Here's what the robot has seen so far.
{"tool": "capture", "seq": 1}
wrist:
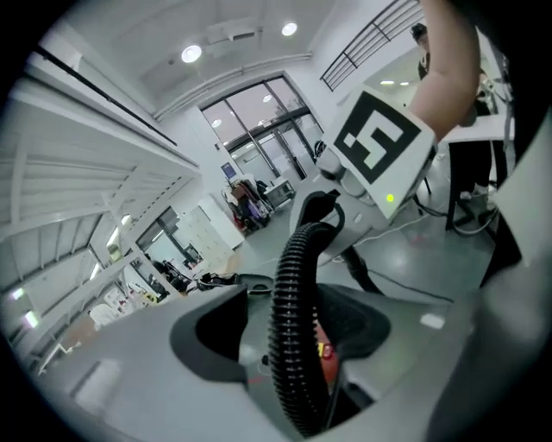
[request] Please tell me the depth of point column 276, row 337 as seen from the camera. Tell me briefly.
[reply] Maybe 0.08 meters.
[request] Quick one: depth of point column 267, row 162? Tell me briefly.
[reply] Estimated at 4.23 meters.
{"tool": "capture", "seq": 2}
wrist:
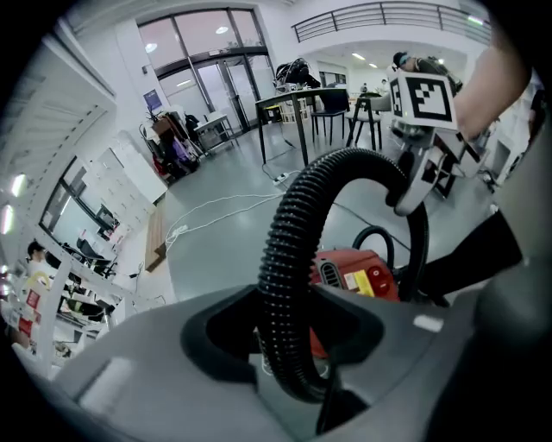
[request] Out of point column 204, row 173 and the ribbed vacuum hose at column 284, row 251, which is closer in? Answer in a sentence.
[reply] It looks like the ribbed vacuum hose at column 284, row 251 is nearer.
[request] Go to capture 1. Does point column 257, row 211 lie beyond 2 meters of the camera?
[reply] yes
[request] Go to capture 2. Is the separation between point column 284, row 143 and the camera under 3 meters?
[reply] yes
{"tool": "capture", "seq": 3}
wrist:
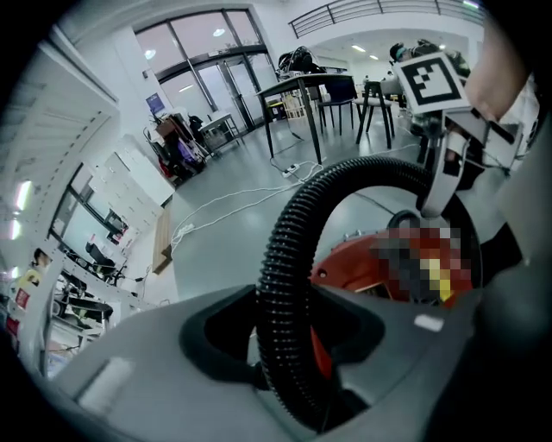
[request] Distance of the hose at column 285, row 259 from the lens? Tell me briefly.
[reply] 0.09 meters, roughly.
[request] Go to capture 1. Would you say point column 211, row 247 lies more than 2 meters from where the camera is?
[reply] yes
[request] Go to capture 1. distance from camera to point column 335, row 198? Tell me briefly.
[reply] Roughly 0.15 meters from the viewpoint.
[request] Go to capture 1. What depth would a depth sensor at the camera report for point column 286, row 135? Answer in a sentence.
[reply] The camera is 4.22 meters from point column 286, row 135.
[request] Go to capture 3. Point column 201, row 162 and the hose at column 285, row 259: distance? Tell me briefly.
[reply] Estimated: 3.50 meters.
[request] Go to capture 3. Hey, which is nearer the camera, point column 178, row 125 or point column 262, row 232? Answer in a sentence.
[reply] Pretty sure it's point column 262, row 232.
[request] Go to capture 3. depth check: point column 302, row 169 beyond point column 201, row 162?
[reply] no
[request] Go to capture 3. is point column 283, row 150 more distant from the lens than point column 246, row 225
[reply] yes
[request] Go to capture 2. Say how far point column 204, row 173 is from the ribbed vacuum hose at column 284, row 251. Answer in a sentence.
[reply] My estimate is 2.62 meters.
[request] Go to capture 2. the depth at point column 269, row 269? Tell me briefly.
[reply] 0.10 meters or so.
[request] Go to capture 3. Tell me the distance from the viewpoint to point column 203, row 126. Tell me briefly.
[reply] 2.10 meters from the camera.
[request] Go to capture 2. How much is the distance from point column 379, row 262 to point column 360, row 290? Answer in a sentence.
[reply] I get 0.09 meters.
